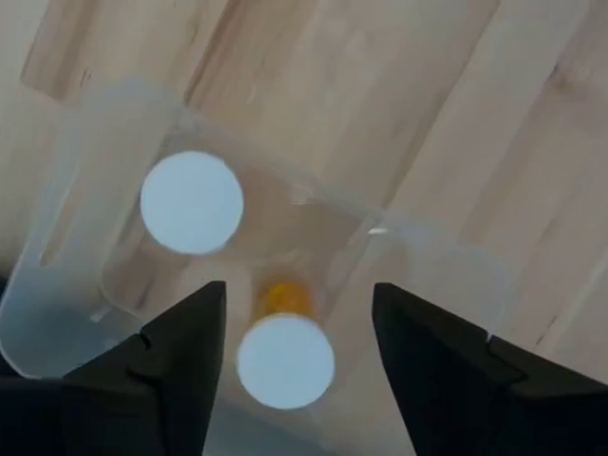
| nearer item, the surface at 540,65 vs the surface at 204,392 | surface at 204,392 |
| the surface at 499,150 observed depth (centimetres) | 25.5 |
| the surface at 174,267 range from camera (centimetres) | 24.9 |
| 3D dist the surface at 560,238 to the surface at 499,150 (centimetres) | 6.8 |
